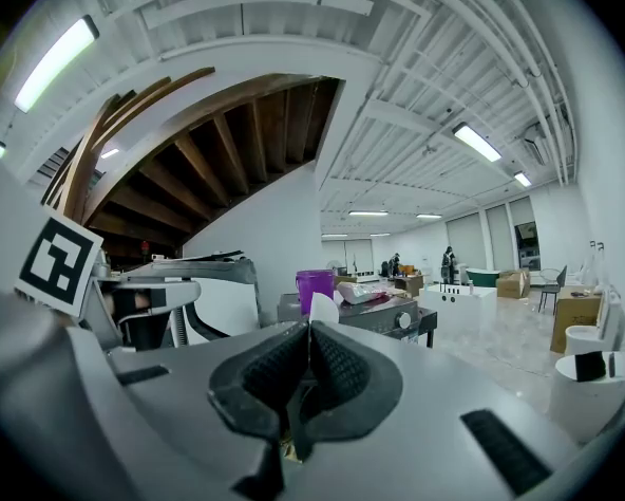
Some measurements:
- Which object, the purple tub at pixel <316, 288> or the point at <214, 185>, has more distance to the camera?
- the point at <214, 185>
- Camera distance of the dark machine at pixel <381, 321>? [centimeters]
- 55.5 centimeters
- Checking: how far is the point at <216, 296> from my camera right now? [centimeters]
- 58.7 centimeters
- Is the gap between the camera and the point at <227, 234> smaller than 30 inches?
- no
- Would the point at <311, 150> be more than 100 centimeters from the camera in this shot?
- yes
